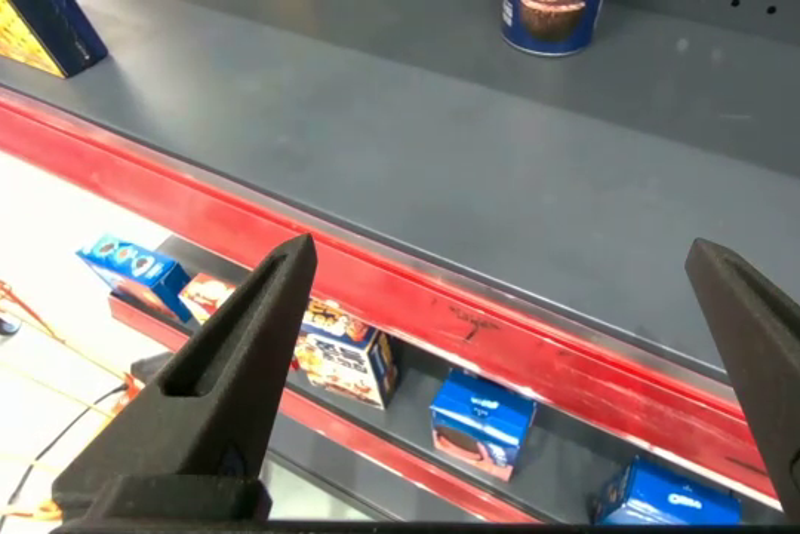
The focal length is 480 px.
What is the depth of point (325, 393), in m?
0.592
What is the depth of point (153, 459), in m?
0.065
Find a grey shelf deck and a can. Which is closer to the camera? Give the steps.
Grey shelf deck: pixel (547, 171), depth ≈ 29.6 cm
Can: pixel (547, 24), depth ≈ 34.5 cm
Comparison: 29.6 < 34.5
Closer to the camera: grey shelf deck
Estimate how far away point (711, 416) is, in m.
0.222
